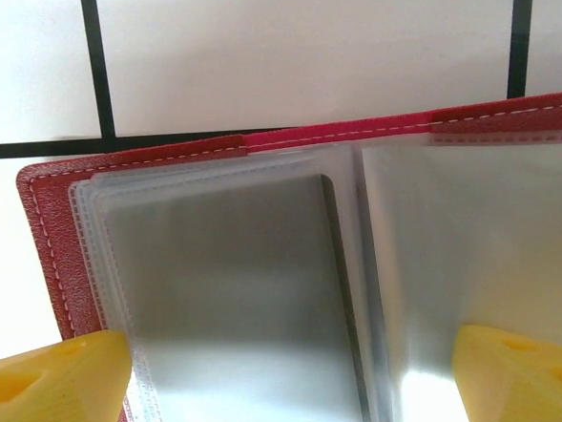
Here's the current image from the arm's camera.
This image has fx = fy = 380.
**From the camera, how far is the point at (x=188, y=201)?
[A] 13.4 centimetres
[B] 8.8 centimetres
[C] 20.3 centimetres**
B

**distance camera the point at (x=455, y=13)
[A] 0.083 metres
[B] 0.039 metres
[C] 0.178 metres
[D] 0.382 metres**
A

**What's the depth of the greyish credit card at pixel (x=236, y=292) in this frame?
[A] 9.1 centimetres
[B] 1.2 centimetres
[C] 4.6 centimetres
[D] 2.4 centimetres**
A

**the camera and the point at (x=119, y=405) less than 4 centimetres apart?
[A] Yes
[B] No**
B

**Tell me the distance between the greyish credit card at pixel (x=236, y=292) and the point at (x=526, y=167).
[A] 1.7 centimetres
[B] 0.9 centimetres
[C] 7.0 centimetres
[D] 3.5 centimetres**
C

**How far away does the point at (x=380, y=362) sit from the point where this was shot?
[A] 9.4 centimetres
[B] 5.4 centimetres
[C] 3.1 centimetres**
A

